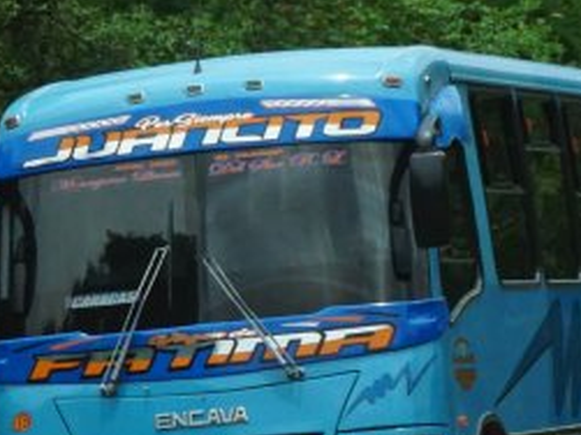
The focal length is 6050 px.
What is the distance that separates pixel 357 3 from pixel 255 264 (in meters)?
22.4

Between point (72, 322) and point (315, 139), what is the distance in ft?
5.26

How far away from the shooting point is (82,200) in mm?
32136

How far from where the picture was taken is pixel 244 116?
105ft

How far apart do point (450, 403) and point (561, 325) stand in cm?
434

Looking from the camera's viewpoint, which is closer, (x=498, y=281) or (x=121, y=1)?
(x=498, y=281)

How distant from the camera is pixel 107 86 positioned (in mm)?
32866

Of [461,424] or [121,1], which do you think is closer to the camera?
[461,424]

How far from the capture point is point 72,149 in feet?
106

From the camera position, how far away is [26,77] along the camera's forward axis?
51548mm

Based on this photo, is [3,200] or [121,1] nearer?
[3,200]

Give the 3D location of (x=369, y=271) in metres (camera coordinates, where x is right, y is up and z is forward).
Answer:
(0.41, -0.28, 31.17)

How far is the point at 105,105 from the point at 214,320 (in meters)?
1.86

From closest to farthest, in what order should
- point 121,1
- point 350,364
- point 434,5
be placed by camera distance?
point 350,364 → point 121,1 → point 434,5

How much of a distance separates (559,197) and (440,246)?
5.01 m

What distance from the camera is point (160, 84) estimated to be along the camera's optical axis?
32.5 meters

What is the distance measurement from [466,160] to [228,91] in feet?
5.72

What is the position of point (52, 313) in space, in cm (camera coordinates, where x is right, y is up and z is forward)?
(-126, -51, 3190)

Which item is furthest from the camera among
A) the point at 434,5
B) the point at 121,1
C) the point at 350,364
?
the point at 434,5

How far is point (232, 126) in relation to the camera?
31.9 m

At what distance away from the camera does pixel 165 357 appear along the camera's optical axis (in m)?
31.1

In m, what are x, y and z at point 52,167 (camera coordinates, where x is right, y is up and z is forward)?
(-1.28, 0.27, 32.46)

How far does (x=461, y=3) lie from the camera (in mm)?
60181
